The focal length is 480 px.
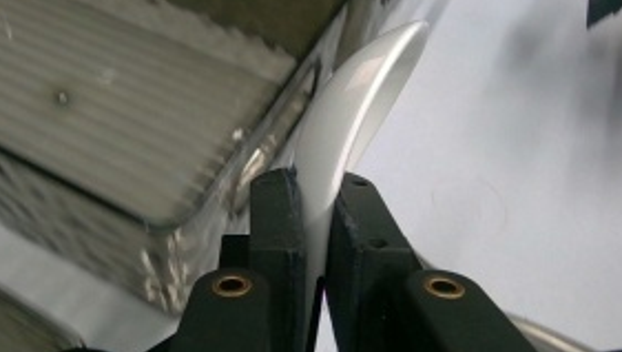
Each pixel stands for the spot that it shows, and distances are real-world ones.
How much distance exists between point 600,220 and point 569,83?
0.347 ft

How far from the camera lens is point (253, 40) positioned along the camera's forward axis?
0.279 metres

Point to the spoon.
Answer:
(357, 118)

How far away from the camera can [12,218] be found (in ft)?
0.628

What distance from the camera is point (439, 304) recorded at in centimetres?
6.7

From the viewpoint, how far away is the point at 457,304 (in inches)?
2.66

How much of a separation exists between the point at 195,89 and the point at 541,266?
0.667 feet

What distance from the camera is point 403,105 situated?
29.2 centimetres

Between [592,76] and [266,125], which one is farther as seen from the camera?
[592,76]

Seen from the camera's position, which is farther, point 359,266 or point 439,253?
point 439,253

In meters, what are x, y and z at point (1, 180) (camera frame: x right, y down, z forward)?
(-0.112, 0.002, 0.163)

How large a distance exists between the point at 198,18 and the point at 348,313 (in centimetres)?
24.6

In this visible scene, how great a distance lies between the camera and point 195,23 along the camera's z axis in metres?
0.285

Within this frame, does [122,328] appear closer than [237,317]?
No

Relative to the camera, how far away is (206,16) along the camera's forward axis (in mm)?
280

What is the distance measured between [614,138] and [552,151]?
4.5cm

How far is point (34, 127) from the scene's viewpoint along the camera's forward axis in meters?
0.242

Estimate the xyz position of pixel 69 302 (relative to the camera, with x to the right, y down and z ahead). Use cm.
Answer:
(-10.2, 5.3, 19.3)
